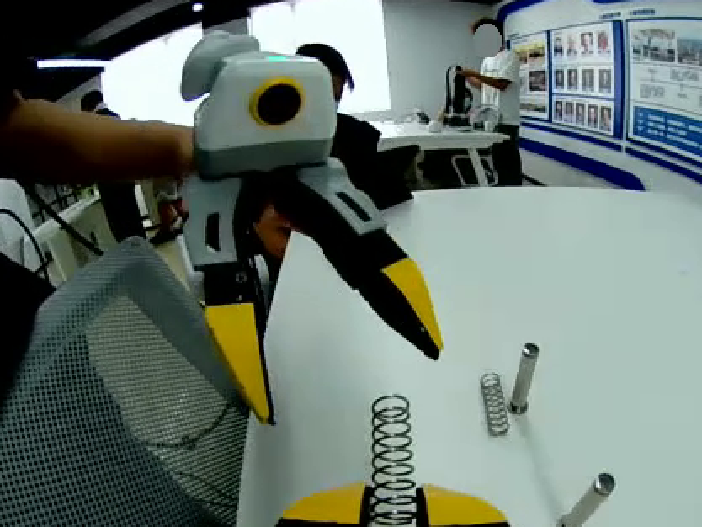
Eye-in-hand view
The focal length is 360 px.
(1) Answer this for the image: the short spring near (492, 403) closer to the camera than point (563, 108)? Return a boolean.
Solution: True
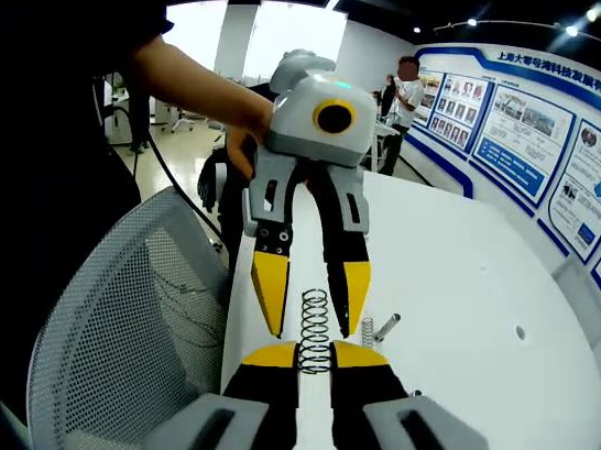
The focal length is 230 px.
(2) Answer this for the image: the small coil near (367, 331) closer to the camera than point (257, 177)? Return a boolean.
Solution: False
